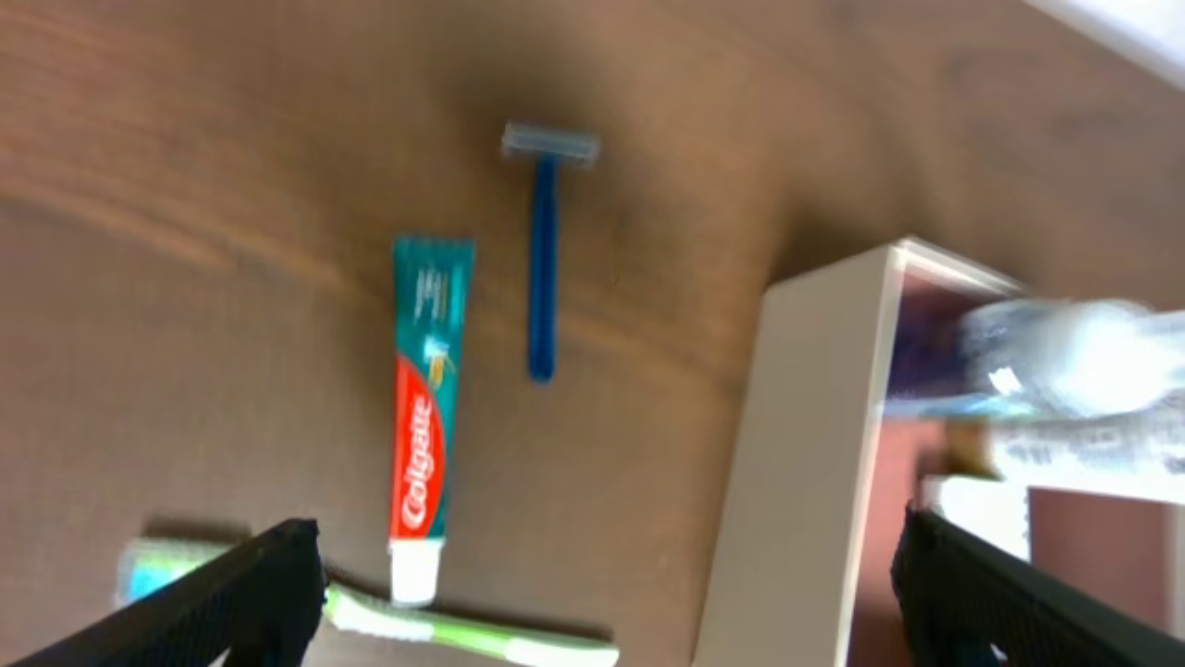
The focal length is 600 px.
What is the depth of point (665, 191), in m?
0.31
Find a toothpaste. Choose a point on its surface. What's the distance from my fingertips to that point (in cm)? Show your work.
Where the fingertips would meet: pixel (591, 547), depth ≈ 9.5 cm
Toothpaste: pixel (434, 262), depth ≈ 25.4 cm
Forward = object depth - fingertip depth = 25.4 - 9.5 = 15.9 cm
Right of the fingertips ≈ -6.8 cm
Down from the fingertips ≈ -6.4 cm
Straight-line distance = sqrt(forward^2 + right^2 + down^2) = sqrt(15.9^2 + (-6.8)^2 + (-6.4)^2) = 18.4 cm
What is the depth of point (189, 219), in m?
0.23
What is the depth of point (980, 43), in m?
0.40
